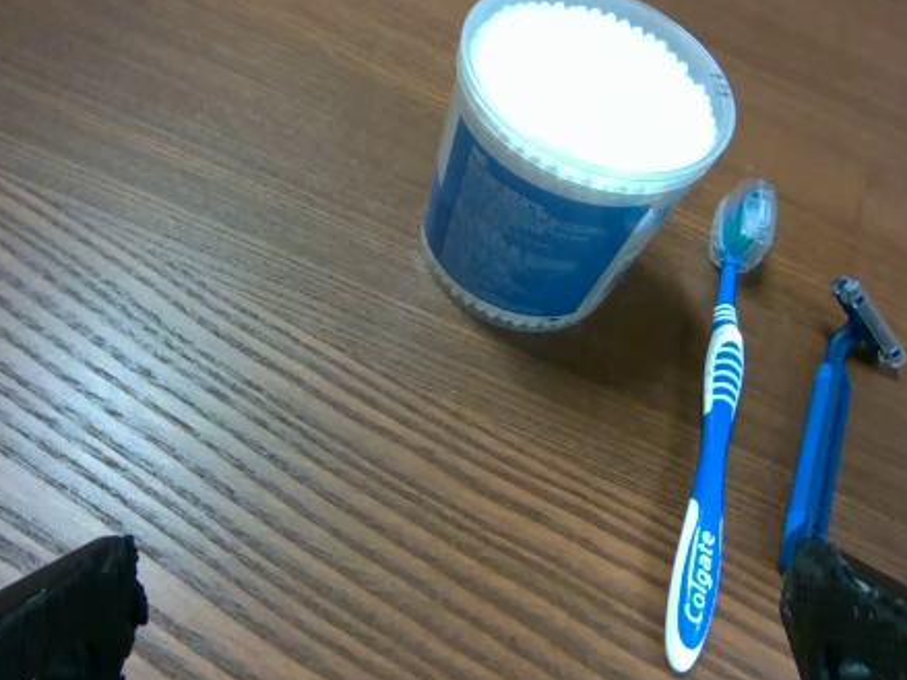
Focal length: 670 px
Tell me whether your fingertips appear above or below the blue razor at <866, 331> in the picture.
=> below
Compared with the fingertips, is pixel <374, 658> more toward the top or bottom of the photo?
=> bottom
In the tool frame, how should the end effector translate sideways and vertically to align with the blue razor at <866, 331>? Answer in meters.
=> 0.154 to the right / 0.040 down
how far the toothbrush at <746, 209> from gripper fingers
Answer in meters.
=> 0.219
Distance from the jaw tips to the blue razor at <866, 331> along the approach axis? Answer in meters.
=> 0.160
